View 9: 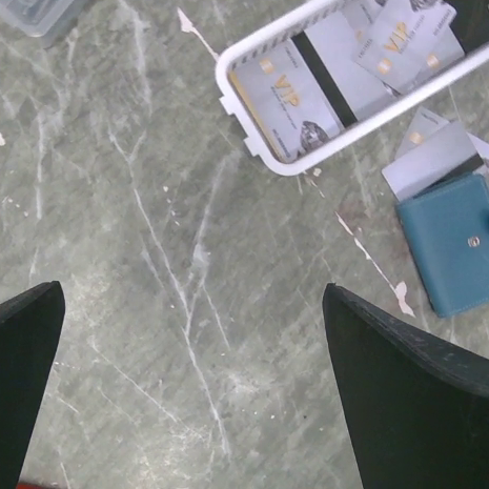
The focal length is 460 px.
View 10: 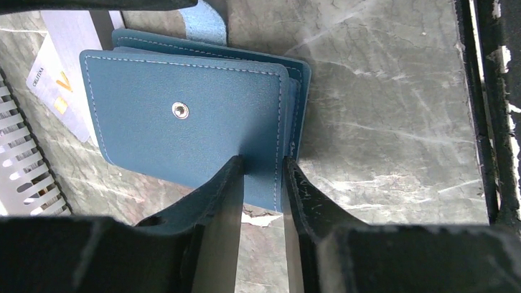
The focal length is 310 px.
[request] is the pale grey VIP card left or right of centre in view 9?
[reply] right
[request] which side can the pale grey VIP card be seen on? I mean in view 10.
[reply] left
